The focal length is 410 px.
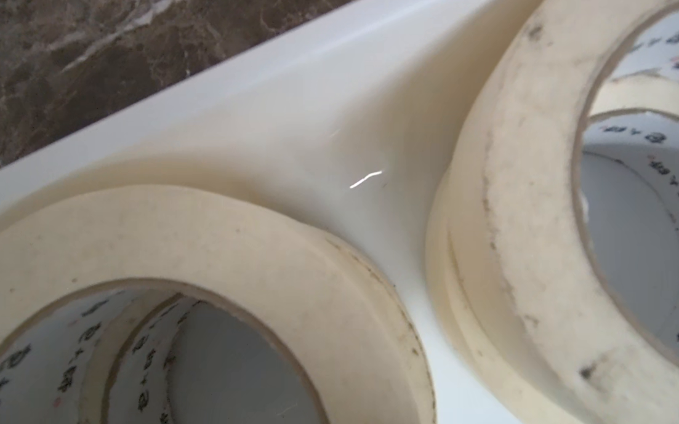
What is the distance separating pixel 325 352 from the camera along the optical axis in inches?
3.15

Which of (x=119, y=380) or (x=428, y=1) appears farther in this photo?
(x=119, y=380)

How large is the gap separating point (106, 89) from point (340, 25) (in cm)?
12.5

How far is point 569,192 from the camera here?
0.083 m

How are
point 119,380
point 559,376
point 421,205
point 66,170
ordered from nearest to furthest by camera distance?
1. point 559,376
2. point 66,170
3. point 119,380
4. point 421,205

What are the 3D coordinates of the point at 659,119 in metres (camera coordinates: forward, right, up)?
(0.122, 0.098, 0.026)

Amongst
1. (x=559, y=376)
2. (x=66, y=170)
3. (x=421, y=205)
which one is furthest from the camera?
(x=421, y=205)

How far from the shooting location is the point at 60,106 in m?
0.178

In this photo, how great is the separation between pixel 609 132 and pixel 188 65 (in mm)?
161

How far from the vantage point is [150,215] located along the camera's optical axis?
8.6 centimetres

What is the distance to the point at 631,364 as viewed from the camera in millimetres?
78

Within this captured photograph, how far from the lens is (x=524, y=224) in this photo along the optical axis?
8.2cm

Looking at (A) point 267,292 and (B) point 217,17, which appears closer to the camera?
(A) point 267,292

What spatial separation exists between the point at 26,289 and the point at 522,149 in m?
0.104

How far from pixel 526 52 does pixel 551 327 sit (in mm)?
54

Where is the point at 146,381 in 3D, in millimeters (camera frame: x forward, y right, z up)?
(142, -65, -54)

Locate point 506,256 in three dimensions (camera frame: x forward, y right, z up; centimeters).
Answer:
(8.2, 3.4, -0.9)

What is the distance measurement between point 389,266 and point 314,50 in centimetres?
8.5

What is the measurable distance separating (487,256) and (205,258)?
5.8cm

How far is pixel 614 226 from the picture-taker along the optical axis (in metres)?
0.153

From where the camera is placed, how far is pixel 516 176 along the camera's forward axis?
83mm

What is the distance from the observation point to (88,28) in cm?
18.0
